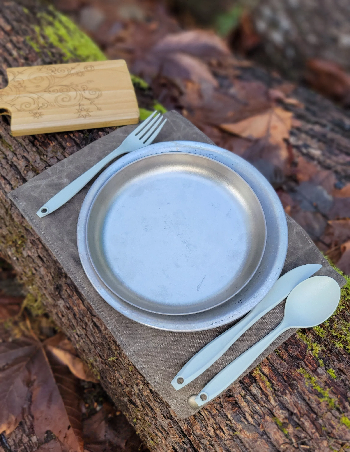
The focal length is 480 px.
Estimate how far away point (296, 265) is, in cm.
52.8
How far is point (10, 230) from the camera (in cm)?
61.3
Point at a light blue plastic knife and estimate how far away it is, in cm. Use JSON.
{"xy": [242, 326], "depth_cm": 48.3}
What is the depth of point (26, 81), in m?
0.606
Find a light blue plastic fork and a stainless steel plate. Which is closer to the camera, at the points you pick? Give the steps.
Light blue plastic fork: at (124, 147), depth ≈ 56.0 cm
Stainless steel plate: at (250, 288), depth ≈ 46.9 cm
Comparison: 46.9 < 56.0
Answer: stainless steel plate
